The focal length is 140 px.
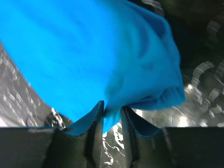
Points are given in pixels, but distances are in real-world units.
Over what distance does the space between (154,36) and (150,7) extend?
0.024m

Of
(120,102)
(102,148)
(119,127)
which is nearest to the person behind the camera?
(120,102)

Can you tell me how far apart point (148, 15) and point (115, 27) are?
1.11 inches

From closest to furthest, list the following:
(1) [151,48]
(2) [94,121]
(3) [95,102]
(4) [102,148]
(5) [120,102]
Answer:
(2) [94,121], (1) [151,48], (5) [120,102], (3) [95,102], (4) [102,148]

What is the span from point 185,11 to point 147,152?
10.0 cm

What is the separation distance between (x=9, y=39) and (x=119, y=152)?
0.862ft

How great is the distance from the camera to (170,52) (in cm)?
11.0

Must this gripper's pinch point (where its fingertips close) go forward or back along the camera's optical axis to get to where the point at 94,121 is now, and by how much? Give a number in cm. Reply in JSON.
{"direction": "back", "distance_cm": 5.9}

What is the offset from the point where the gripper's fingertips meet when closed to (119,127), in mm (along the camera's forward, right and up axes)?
(66, 11, -46)

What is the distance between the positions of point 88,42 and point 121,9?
47 mm

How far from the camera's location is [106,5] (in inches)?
4.37

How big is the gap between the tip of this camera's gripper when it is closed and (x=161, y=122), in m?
0.067

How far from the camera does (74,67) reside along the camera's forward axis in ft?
0.542

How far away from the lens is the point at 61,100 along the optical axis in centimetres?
21.2

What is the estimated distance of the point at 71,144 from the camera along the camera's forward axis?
47 millimetres

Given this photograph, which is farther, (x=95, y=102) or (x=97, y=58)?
(x=95, y=102)

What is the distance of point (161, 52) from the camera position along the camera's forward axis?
110mm

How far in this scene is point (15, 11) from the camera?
0.163m

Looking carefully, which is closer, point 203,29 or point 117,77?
point 203,29

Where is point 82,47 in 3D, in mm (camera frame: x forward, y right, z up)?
(146, -33, 41)

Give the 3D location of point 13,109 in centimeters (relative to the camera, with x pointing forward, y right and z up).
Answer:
(50.0, -36.7, -8.7)

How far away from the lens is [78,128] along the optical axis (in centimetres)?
7.6

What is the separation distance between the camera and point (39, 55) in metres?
0.185

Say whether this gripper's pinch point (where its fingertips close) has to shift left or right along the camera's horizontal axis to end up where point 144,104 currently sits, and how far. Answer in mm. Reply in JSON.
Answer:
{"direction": "right", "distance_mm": 32}

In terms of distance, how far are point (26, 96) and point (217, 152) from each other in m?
0.416

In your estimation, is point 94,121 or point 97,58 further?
point 97,58

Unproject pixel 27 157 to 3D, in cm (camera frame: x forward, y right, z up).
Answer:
(3.0, -1.9, -1.6)
